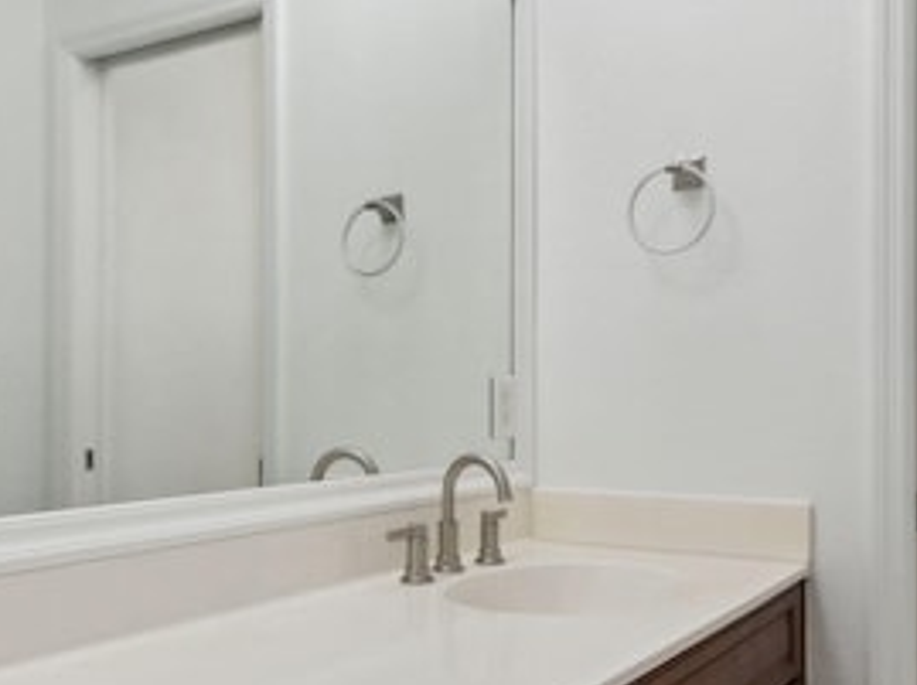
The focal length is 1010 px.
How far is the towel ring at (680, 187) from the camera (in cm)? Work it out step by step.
Edges: (670, 160), (670, 257)
Physical size ≈ 17.7 cm
Size in the image = 257 - 160 = 97 px
Distance from the camera = focal length * physical size / size in the image = 1010 * 17.7 / 97 = 184.3 cm
